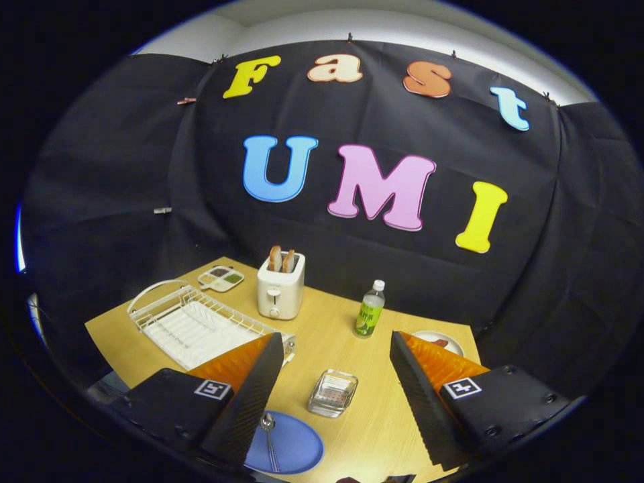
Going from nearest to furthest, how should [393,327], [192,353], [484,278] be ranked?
[192,353], [393,327], [484,278]

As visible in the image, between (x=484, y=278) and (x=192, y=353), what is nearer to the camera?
(x=192, y=353)

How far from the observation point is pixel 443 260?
28.92 inches

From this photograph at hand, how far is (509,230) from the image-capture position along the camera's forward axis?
2.066ft

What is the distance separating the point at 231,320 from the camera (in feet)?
1.852

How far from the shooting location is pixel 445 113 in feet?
1.922

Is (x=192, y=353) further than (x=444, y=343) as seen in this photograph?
No

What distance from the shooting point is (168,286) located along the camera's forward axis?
2.162 feet

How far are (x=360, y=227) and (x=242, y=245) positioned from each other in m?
0.538

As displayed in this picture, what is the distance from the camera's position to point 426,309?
2.626ft

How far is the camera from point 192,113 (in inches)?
32.16

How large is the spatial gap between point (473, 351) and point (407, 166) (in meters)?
0.752

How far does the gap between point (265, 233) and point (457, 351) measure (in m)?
0.859

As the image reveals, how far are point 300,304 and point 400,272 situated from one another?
0.392m

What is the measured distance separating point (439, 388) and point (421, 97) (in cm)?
93.3

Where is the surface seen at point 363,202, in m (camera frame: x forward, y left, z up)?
(0.754, -0.146, 0.157)

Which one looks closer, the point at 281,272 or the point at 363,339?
the point at 363,339

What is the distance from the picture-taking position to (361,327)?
0.561 meters

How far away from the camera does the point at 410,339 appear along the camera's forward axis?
0.386 ft

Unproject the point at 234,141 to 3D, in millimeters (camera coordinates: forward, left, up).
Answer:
(826, 396, 509)

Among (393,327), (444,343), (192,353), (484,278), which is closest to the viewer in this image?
(192,353)

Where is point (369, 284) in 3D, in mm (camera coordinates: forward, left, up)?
(833, -184, -195)

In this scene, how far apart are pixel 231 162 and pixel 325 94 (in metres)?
0.511
